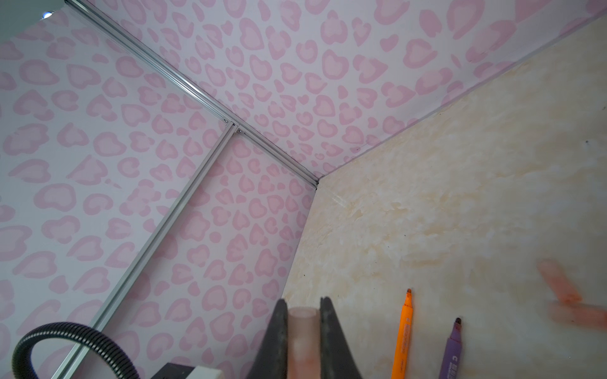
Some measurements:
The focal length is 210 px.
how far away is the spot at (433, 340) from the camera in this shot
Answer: 28.5 cm from the camera.
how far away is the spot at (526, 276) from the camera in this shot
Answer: 24.3 cm from the camera.
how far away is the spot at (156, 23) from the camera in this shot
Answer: 63.1 cm from the camera.
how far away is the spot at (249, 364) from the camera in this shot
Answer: 64.1 cm from the camera.
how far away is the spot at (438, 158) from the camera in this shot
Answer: 43.4 cm from the camera.
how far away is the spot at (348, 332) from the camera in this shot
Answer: 39.8 cm from the camera.
